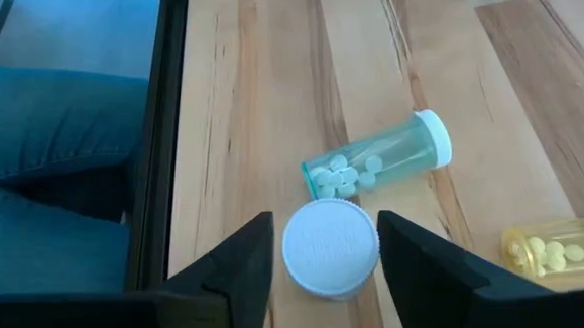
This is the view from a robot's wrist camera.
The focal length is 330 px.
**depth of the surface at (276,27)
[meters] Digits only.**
0.211

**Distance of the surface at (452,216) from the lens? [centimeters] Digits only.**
14.1

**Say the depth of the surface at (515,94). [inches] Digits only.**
6.4

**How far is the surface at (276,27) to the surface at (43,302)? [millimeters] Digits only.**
205

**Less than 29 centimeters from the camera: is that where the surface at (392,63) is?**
Yes.

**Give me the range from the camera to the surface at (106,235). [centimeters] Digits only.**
45.4

